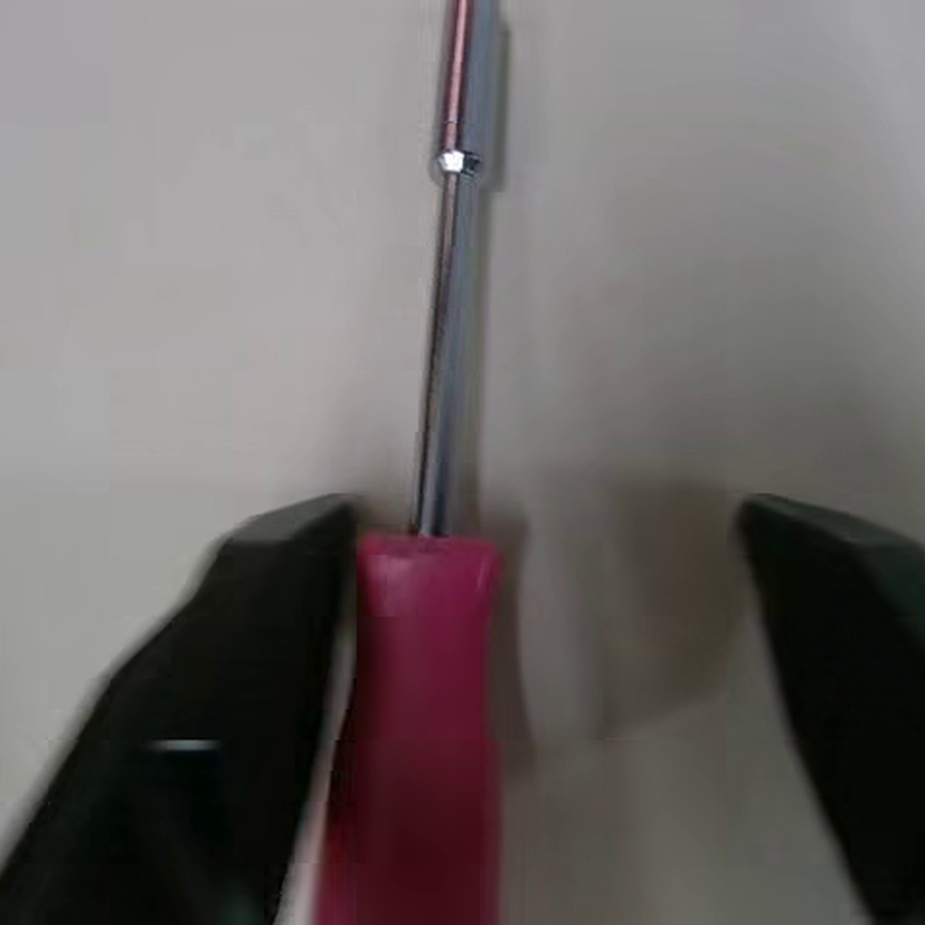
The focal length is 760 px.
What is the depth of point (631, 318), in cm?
10.8
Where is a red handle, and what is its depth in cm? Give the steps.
Pixel: (413, 837)
Endpoints: (343, 729), (490, 734)
Size in pixels = sqrt((490 - 343)**2 + (734 - 729)**2) = 147 px
Real size ~ 1.7 cm
Depth = focal length * real size / size in pixels = 760 * 1.7 / 147 = 8.8 cm
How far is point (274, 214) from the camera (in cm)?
11.3
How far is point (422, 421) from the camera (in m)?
0.102
